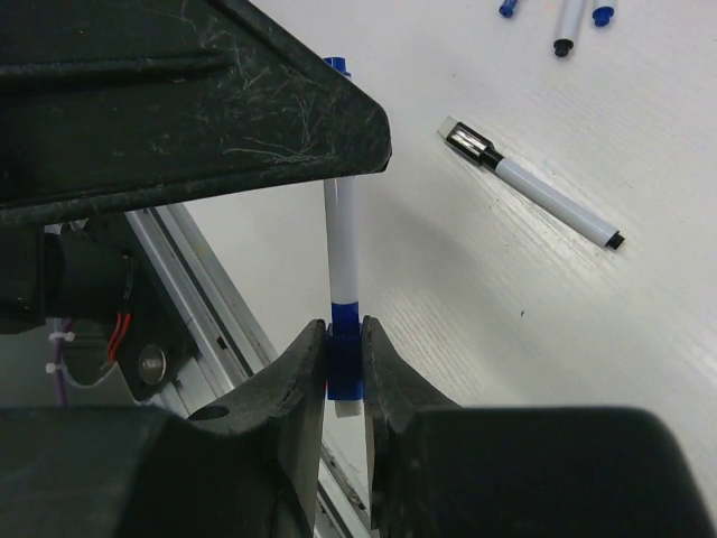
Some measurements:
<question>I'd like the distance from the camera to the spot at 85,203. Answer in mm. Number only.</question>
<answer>78</answer>
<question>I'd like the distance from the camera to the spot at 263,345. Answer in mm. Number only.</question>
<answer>299</answer>
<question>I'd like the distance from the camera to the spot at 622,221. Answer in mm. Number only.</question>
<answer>210</answer>
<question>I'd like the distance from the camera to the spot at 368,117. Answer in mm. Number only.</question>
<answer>92</answer>
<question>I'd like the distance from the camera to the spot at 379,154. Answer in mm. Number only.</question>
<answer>95</answer>
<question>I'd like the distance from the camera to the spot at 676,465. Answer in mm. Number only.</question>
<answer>31</answer>
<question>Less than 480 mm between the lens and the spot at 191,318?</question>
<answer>Yes</answer>
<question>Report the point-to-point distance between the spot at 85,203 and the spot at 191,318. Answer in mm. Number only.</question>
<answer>263</answer>
